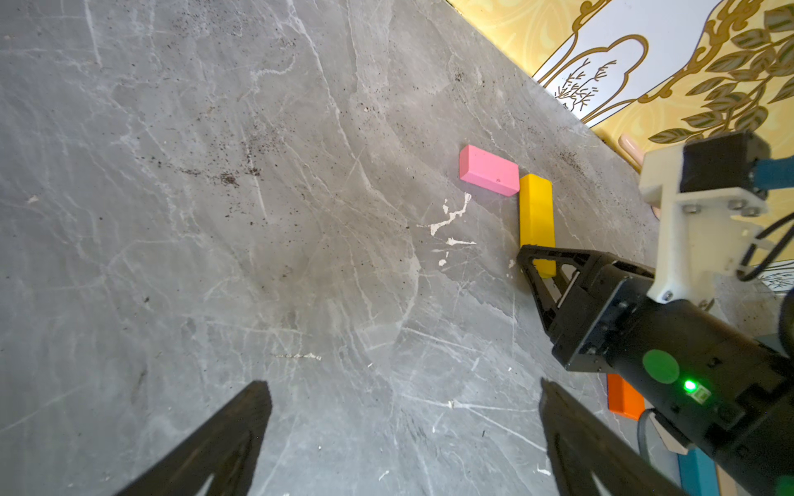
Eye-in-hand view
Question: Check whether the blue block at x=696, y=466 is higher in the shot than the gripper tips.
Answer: no

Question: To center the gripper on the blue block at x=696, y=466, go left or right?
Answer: right

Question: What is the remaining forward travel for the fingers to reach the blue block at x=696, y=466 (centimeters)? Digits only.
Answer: 7.8

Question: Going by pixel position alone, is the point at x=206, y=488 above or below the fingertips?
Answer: below

